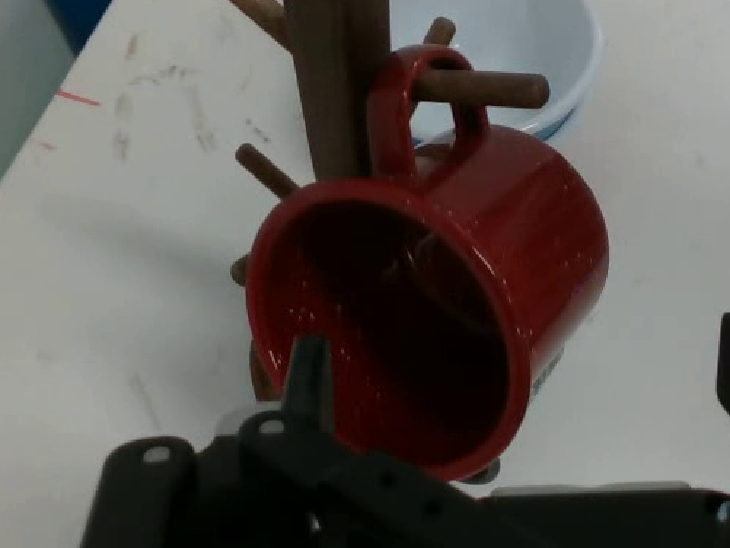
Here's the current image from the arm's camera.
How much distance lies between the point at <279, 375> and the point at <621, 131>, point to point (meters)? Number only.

0.370

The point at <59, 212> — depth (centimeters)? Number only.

56.5

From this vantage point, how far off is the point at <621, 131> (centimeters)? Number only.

57.7

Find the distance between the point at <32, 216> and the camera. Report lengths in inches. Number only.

22.2

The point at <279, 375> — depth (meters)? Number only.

0.291

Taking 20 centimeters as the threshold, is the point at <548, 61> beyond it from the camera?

yes

